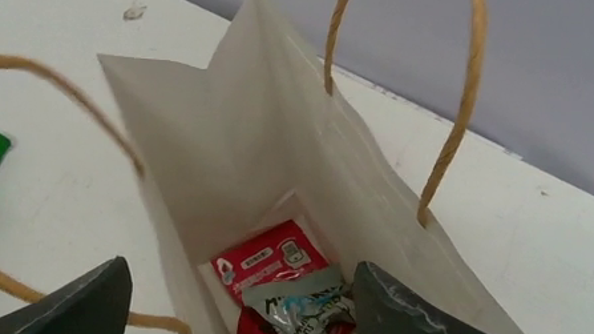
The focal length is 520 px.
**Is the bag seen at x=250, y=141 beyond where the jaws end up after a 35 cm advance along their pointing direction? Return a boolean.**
false

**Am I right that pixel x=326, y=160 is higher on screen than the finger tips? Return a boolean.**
true

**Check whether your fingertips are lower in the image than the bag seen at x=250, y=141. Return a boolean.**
true

